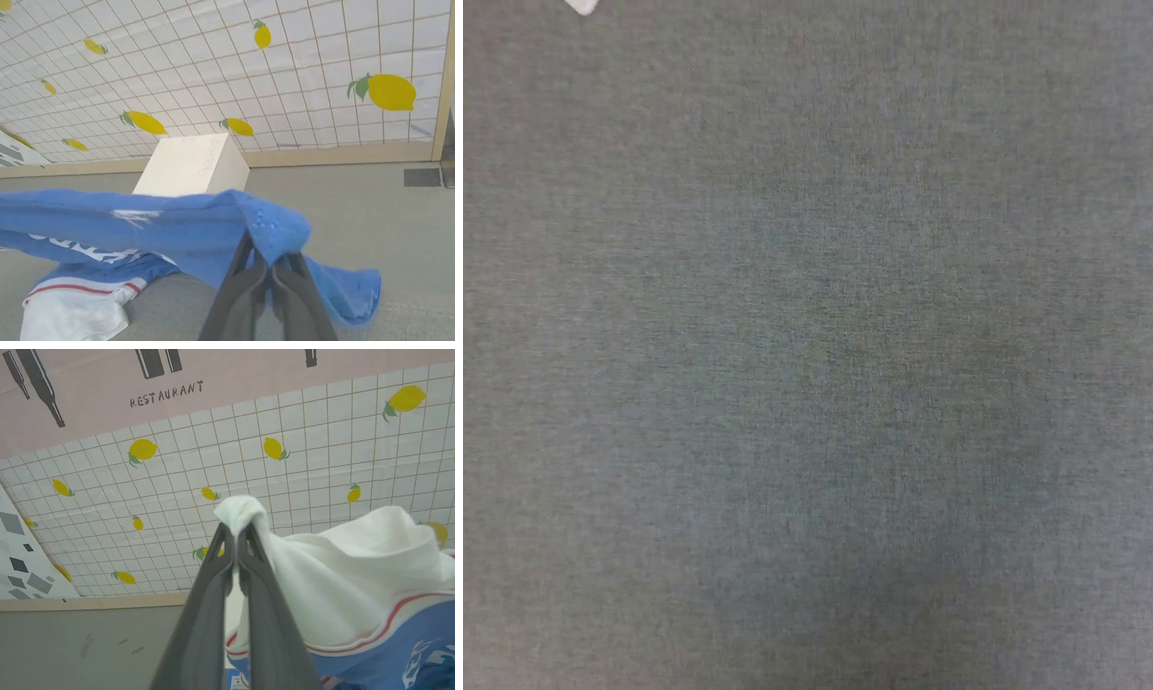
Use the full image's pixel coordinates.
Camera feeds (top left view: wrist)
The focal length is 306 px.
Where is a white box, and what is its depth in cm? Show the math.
Pixel: (192, 165)
Edges: (144, 169), (244, 160)
Apparent span = √((244 − 144)² + (169 − 160)²) = 100 px
Real span ≈ 26.7 cm
Depth = focal length × real span ÷ apparent span = 306 × 26.7 ÷ 100 = 81.7 cm
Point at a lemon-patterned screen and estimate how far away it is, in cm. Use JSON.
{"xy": [232, 54], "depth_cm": 57.6}
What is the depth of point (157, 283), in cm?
32.5
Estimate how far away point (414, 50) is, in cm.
49.1
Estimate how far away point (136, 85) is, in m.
0.701
